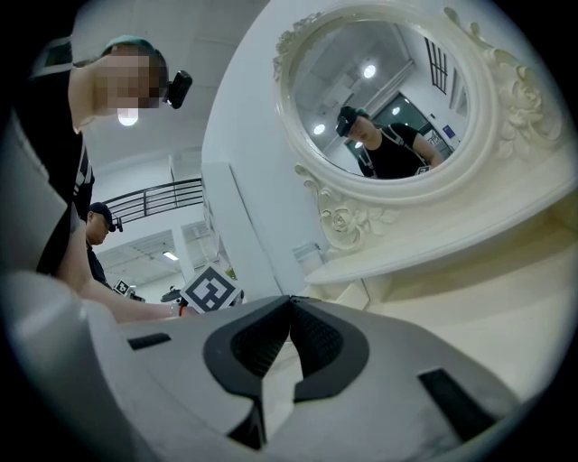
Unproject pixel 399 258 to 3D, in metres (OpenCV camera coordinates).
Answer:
(0.168, 0.048, 0.173)

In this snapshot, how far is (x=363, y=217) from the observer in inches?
12.23

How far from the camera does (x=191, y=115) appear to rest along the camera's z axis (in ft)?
9.750

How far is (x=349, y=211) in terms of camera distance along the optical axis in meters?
0.331

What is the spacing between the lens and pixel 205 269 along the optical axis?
17.4cm

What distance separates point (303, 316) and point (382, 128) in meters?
0.400

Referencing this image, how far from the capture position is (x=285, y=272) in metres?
0.804

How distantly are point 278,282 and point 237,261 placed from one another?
330 millimetres

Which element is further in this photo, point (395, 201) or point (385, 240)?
point (385, 240)

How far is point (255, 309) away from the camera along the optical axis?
0.079 meters

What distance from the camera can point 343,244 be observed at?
1.245ft

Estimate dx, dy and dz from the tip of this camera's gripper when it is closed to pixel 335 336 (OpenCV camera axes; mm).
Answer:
(31, 3, -49)

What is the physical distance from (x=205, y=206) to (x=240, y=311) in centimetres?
171.1

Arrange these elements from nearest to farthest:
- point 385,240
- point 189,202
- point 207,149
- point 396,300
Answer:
point 396,300, point 385,240, point 207,149, point 189,202

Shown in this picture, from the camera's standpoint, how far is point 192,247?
140.46 inches

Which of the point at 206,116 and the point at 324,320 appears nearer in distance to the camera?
the point at 324,320

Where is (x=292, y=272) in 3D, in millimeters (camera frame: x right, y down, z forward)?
(13, 254, 738)

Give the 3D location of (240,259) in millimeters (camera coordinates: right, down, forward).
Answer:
(-338, 220, 895)

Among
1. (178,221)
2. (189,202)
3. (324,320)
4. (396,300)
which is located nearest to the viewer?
(324,320)

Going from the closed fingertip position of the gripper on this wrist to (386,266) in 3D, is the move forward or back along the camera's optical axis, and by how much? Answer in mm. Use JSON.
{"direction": "forward", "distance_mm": 72}

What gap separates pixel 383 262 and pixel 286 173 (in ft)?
1.600

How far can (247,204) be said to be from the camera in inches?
39.53

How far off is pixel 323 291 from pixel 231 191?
3.375ft

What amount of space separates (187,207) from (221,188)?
8.366 ft

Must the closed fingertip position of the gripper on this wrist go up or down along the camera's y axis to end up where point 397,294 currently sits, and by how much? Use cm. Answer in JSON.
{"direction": "down", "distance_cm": 8.1}

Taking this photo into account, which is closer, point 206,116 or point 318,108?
point 318,108

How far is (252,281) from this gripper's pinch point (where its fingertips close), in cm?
86.8
